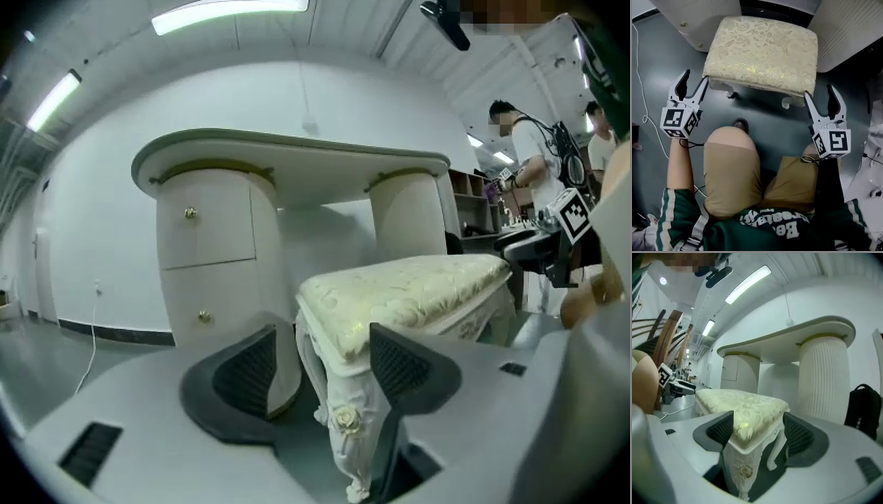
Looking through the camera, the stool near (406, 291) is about 14.4 centimeters away.
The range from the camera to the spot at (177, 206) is 29.1 centimeters.
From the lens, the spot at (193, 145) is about 25.2 centimeters away.
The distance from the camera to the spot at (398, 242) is 53.4 centimeters.
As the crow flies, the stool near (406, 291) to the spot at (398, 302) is 2.4 centimeters.
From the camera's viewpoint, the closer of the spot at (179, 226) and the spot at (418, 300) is the spot at (418, 300).
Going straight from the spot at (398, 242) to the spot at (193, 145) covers 64.7 centimeters.
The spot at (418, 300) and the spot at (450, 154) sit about 170.1 centimeters from each other.
